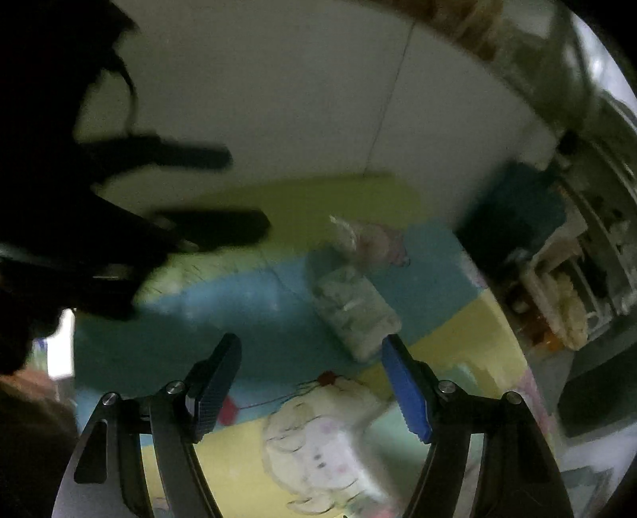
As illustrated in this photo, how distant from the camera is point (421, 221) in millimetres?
315

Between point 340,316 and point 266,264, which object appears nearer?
point 340,316

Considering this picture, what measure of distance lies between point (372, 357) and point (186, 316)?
0.164 meters

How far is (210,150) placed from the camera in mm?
141

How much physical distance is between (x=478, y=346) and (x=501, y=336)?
0.052 m

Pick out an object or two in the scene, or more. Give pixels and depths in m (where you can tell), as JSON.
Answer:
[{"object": "packet", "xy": [354, 315], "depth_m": 0.192}, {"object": "bag", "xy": [358, 235]}]

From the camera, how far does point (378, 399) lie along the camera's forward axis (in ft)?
0.578

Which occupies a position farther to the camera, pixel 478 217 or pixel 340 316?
pixel 478 217

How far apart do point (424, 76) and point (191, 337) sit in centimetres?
42.6

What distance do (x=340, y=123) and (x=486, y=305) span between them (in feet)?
0.972

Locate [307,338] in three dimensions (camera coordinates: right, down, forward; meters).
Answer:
(-0.005, 0.055, 0.199)

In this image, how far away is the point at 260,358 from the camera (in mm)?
183

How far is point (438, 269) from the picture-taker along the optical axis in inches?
10.55

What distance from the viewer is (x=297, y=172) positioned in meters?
0.313

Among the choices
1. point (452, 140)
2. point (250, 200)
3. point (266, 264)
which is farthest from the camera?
point (452, 140)

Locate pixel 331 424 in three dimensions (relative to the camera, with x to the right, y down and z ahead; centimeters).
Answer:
(1.3, 11.5, 16.0)

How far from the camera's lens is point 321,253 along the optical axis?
0.252m

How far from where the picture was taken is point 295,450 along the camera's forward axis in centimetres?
14.5
